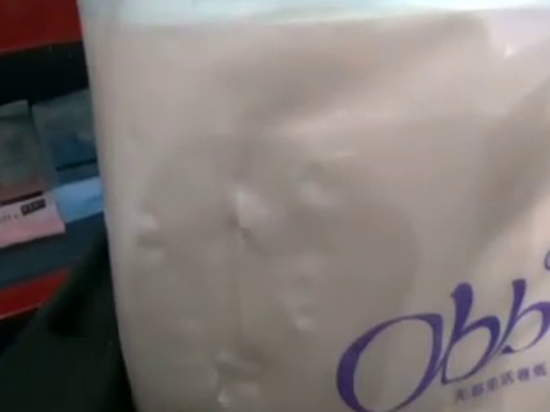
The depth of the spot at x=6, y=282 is 74 cm.
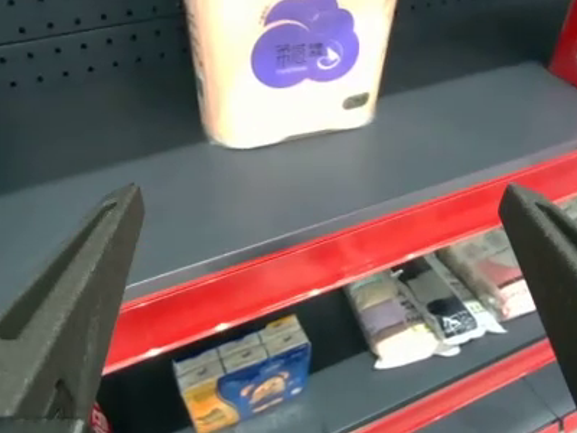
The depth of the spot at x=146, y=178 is 38 cm.
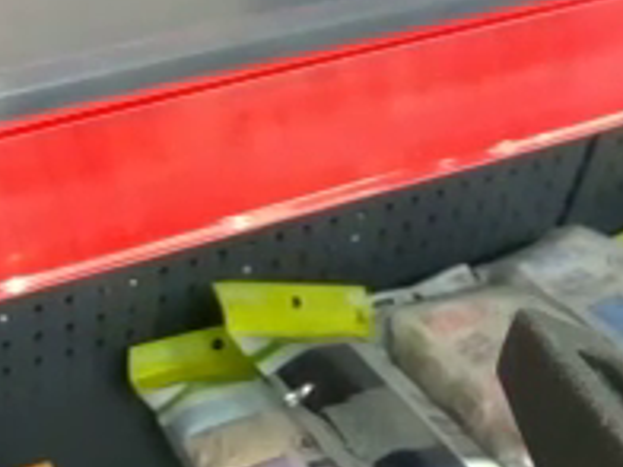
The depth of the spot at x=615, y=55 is 35 cm.
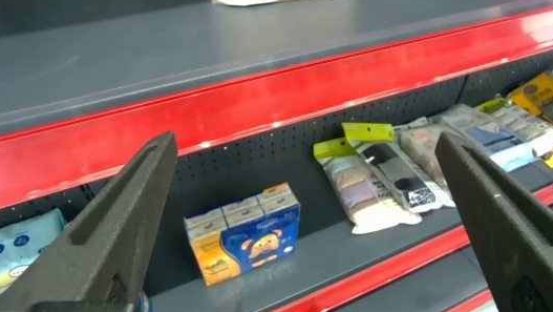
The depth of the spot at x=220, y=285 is 58 cm.
